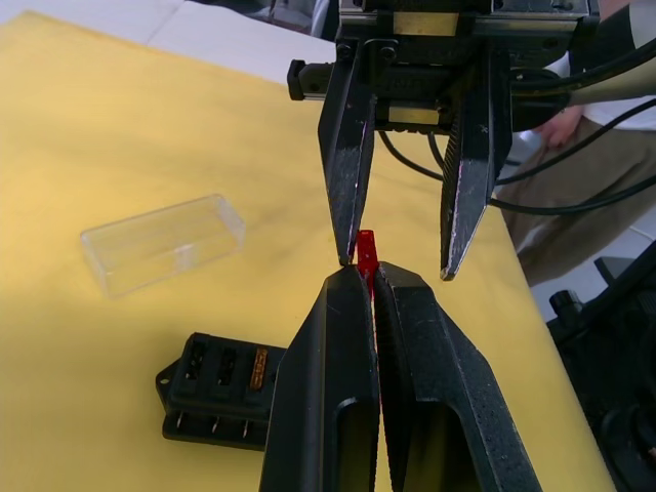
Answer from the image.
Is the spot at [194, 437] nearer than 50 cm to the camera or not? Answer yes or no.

yes

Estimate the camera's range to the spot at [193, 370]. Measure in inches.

Somewhere near 7.8 in.

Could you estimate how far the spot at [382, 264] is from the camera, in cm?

Looks like 9.4 cm.

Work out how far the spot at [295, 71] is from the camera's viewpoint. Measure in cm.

About 17.5 cm.

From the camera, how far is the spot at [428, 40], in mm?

Approximately 124 mm.

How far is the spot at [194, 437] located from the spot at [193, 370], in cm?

approx 3.1 cm

